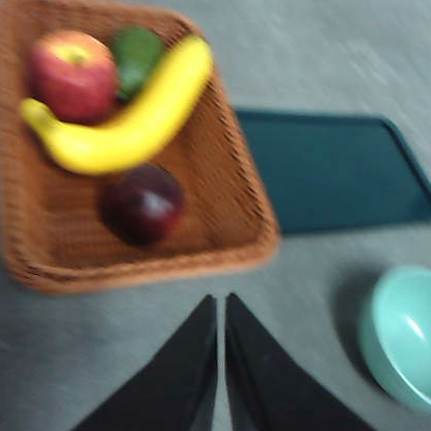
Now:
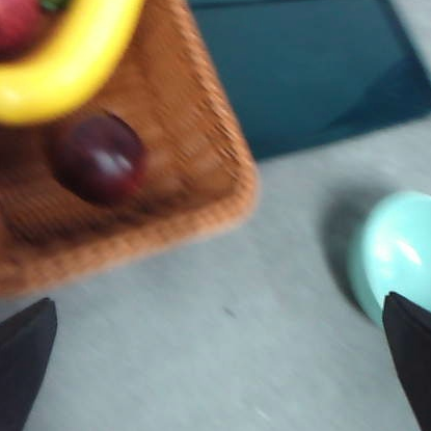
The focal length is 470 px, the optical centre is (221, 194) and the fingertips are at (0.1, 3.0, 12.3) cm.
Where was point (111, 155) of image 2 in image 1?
[157, 196]
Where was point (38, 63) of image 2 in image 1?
[110, 128]
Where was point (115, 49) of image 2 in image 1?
[169, 128]
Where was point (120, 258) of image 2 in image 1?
[153, 275]
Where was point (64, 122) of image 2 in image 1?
[118, 177]
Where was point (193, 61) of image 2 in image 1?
[232, 142]
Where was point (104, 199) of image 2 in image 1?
[142, 239]
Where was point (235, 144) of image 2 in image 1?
[261, 204]
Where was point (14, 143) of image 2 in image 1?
[72, 193]
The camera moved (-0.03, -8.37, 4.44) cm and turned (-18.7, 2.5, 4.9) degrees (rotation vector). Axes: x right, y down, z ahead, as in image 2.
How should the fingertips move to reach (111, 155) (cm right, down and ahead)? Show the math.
Match in image 1: (157, 196)
Lens distortion: small
Corrected for the turn = (157, 196) rotated by (18.7, -2.5, -4.9) degrees = (125, 44)
Parallax in y = 44 - 155 = -111 px
Pixels from centre = 44 - 194 = -150 px
Depth = (focal length × move down - pixels from centre × move ahead) / parallax = (470 × (-8.37) - (-150) × 4.44) / (-111) = (-3933.9 - (-666)) / (-111) = -3267.9 / (-111) = 29.4 cm
Right of the camera = (x - centre x) × depth / focal length = (111 - 221) × 29.4 / 470 = -6.9 cm
Down from the camera = (y - centre y) × depth / focal length = (155 - 194) × 29.4 / 470 = -2.4 cm
Offset = (right, down, depth) - fingertips = (-6.9, -2.4, 29.4) - (0.1, 3.0, 12.3) = (-7.0, -5.4, 17.1) cm
If I closed now, would that point be between the fingertips? no
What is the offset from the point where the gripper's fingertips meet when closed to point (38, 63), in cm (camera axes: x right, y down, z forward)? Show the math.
Match in image 1: (110, 128)
Lens distortion: small
Corrected for the turn = (110, 128) rotated by (18.7, -2.5, -4.9) degrees = (62, -32)
Parallax in y = -32 - 63 = -95 px
Pixels from centre = -32 - 194 = -226 px
Depth = (focal length × move down - pixels from centre × move ahead) / parallax = (470 × (-8.37) - (-226) × 4.44) / (-95) = (-3933.9 - (-1003.44)) / (-95) = -2930.46 / (-95) = 30.8 cm
Right of the camera = (x - centre x) × depth / focal length = (38 - 221) × 30.8 / 470 = -12.0 cm
Down from the camera = (y - centre y) × depth / focal length = (63 - 194) × 30.8 / 470 = -8.6 cm
Offset = (right, down, depth) - fingertips = (-12.0, -8.6, 30.8) - (0.1, 3.0, 12.3) = (-12.1, -11.6, 18.5) cm
If I closed now, would that point be between the fingertips? no
